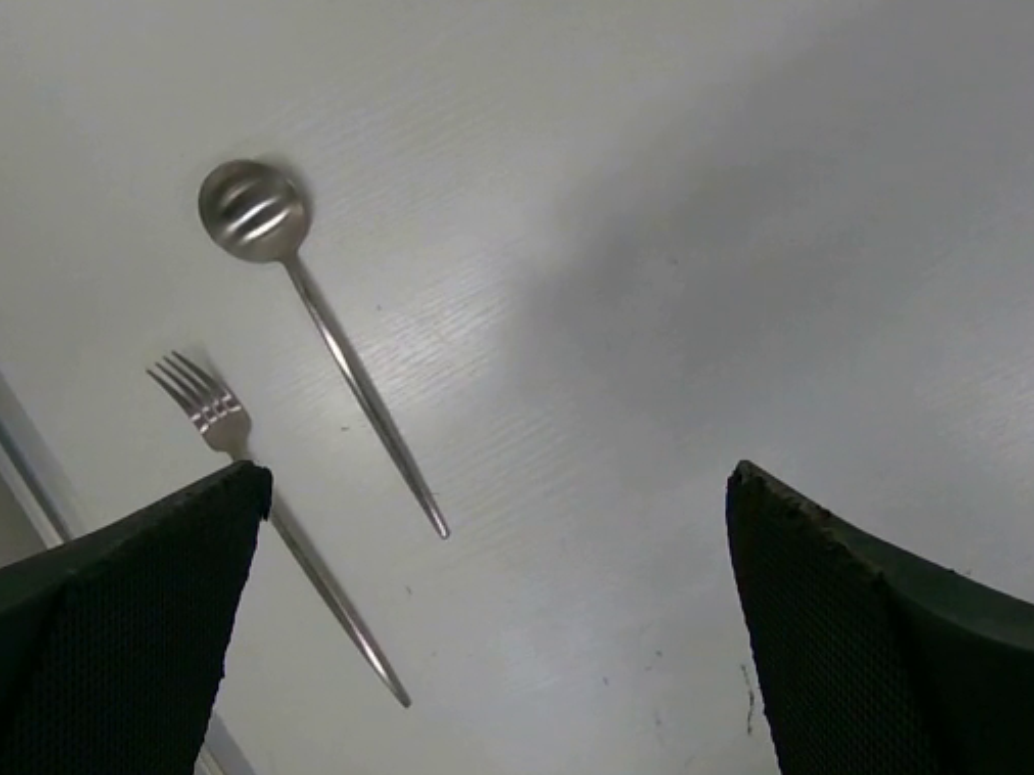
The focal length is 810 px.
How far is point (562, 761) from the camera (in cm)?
43.5
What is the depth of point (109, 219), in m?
0.407
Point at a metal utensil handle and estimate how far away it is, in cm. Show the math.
Location: (342, 348)
Endpoints: (292, 260), (445, 537)
Apparent size = √((445 − 292)² + (537 − 260)²) = 316 px
Actual size ≈ 16.1 cm
Distance from the camera = focal length × actual size ÷ apparent size = 810 × 16.1 ÷ 316 = 41.3 cm
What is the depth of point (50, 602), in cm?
8.6
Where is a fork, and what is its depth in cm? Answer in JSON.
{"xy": [197, 389], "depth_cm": 41.5}
